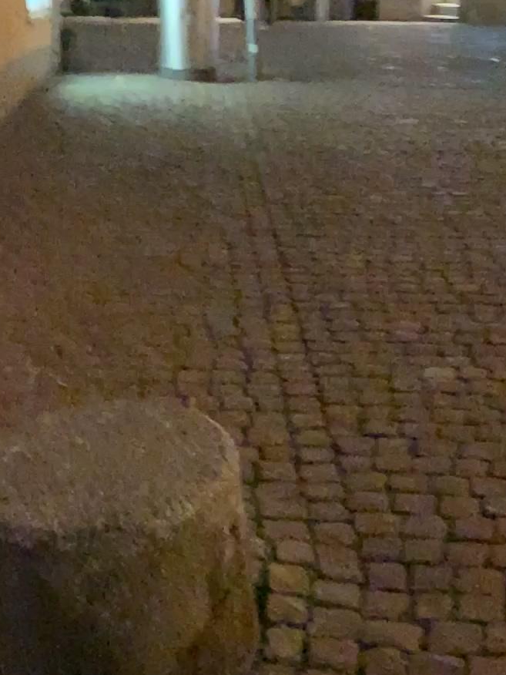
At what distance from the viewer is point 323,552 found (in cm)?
258

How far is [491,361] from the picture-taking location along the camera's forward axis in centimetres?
369

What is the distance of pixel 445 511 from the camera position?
274 cm

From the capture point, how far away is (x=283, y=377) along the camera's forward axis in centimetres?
358

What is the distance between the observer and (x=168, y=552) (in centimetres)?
196

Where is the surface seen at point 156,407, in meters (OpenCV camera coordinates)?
(-0.18, 0.13, 2.33)

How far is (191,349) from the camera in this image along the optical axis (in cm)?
381

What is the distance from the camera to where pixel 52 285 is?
175 inches

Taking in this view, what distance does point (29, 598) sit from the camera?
198cm

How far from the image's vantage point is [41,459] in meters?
2.12
